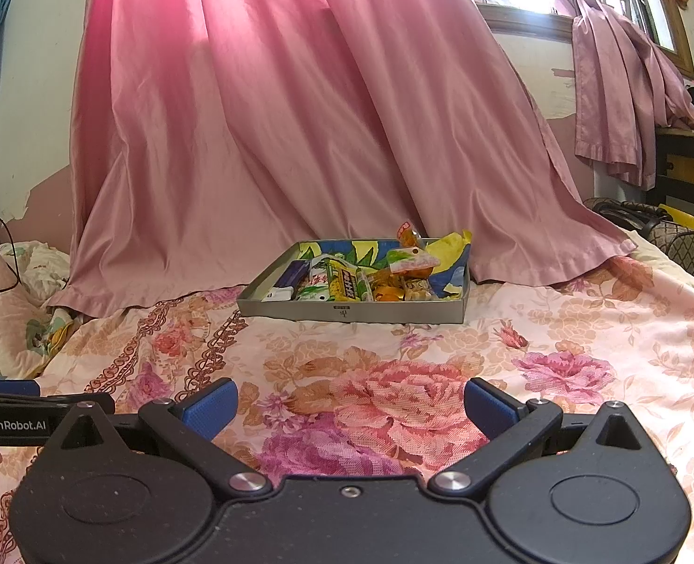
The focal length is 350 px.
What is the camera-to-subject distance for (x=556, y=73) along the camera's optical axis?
25.15 inches

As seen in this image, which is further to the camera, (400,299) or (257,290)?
(257,290)

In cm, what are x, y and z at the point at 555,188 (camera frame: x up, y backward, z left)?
(18.4, -56.8, -39.9)

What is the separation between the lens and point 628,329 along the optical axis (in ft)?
1.081

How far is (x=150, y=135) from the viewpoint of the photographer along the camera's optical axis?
64.0 centimetres

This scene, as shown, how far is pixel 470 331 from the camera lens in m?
0.408

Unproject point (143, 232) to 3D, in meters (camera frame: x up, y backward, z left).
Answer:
(0.113, -0.679, 0.453)

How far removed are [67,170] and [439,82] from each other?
109.5 cm

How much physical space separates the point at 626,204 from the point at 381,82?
59.3cm

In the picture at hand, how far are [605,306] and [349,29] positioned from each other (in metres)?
0.653

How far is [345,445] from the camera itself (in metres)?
0.283

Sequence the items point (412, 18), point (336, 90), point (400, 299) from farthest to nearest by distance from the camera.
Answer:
1. point (336, 90)
2. point (412, 18)
3. point (400, 299)

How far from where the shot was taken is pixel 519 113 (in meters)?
0.548

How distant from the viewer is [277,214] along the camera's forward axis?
30.45 inches

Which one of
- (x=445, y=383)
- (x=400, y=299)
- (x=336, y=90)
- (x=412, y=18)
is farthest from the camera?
(x=336, y=90)

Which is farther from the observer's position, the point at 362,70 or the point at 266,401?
the point at 362,70

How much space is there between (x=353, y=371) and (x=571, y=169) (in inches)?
30.19

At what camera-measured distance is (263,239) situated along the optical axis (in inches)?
30.17

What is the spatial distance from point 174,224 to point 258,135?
28.5cm

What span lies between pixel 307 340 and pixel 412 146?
0.397 m

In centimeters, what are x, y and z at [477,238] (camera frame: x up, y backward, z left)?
(8.1, -60.9, -23.9)

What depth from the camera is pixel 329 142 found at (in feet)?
2.238

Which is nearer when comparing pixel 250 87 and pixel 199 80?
pixel 250 87
